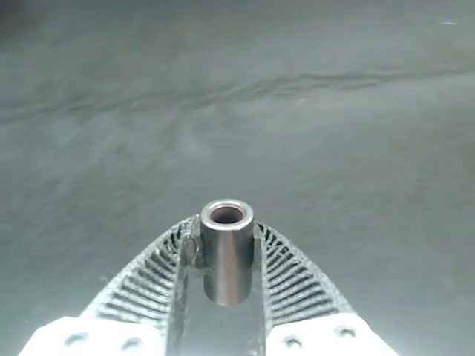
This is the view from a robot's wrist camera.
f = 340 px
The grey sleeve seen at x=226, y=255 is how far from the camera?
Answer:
About 0.121 metres
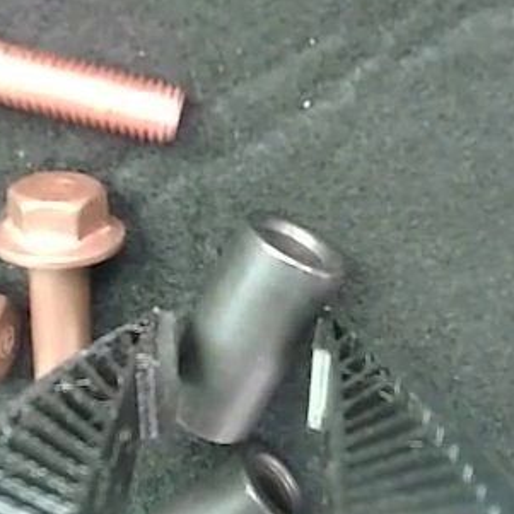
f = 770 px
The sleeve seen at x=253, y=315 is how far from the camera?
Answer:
About 0.134 metres
